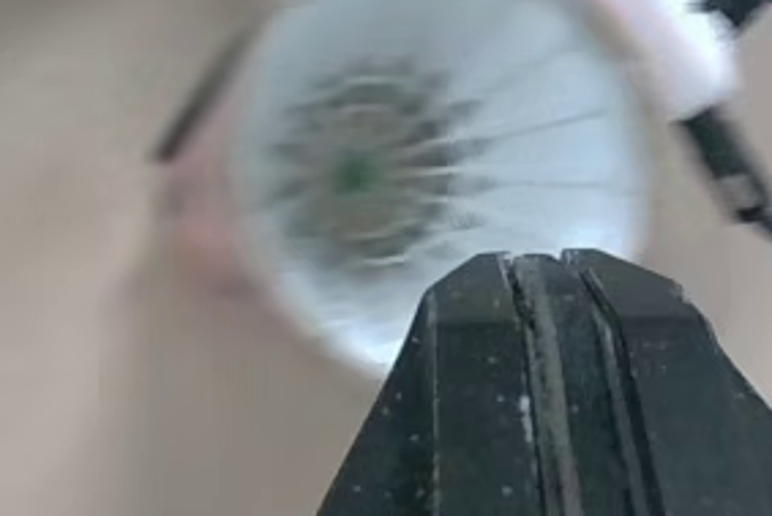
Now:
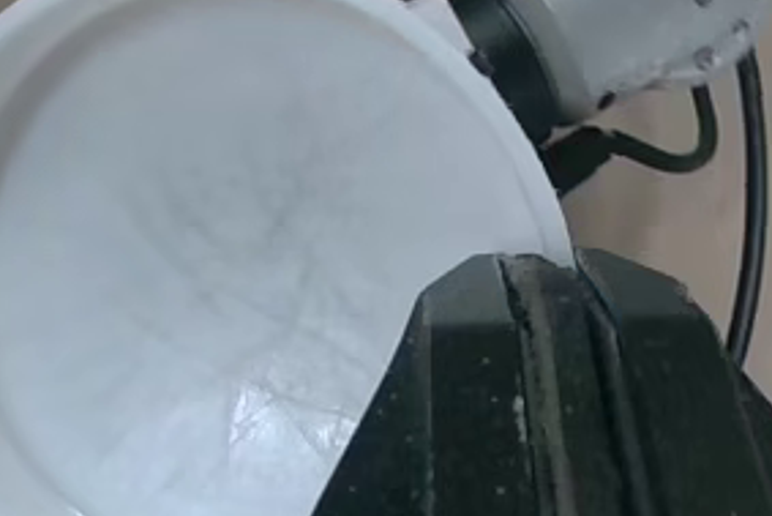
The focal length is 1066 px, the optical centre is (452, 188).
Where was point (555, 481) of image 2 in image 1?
on the gripper
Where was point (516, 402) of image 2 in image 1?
on the gripper
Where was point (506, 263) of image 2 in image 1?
on the gripper
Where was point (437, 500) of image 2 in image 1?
on the gripper
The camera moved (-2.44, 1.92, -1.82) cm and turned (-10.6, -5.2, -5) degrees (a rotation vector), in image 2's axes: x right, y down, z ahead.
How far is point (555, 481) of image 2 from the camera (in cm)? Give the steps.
Same point in image 1: it moves with the camera, so can't triangulate
Depth ≈ 6.4 cm
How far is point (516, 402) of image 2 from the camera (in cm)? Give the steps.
Same point in image 1: it moves with the camera, so can't triangulate
Depth ≈ 6.8 cm
